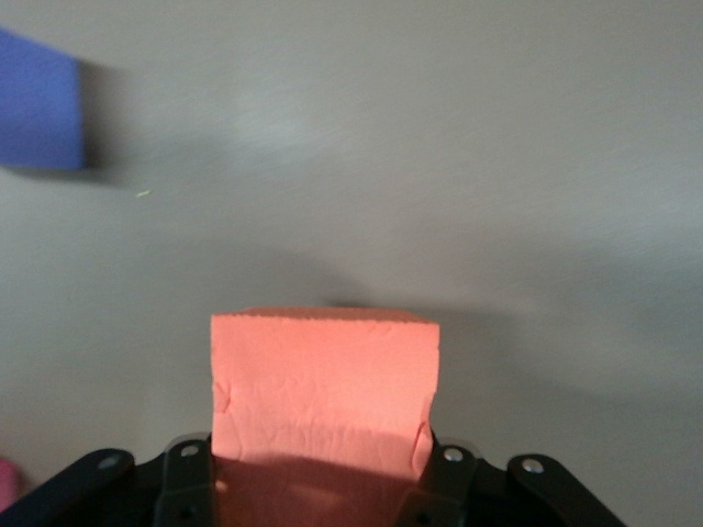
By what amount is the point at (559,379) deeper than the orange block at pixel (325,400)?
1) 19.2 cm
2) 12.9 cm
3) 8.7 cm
3) 8.7 cm
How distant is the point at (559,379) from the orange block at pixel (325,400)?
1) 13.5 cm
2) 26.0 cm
1) 13.5 cm
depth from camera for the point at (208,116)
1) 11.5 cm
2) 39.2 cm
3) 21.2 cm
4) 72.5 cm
3) 21.2 cm
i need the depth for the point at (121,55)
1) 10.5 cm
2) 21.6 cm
2) 21.6 cm
